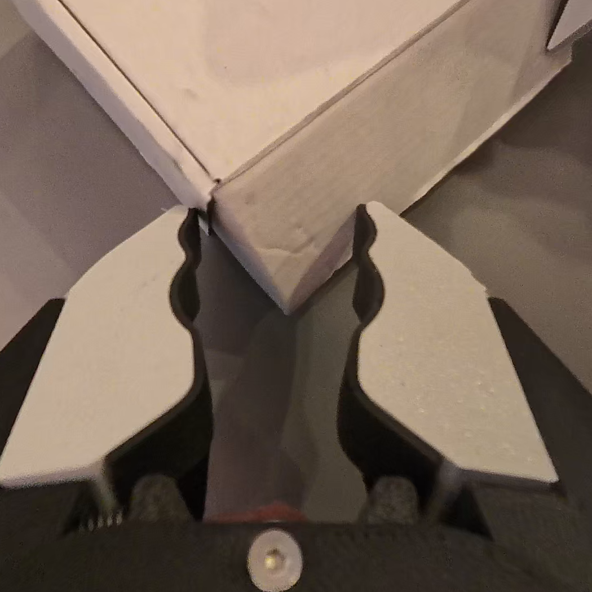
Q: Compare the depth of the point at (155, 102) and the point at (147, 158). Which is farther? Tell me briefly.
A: the point at (147, 158)
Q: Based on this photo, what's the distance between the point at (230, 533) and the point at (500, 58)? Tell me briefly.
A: That's roughly 6.4 in.
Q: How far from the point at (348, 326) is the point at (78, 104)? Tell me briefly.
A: Just about 5.1 in.
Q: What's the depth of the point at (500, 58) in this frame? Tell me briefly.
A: Around 5.9 in.
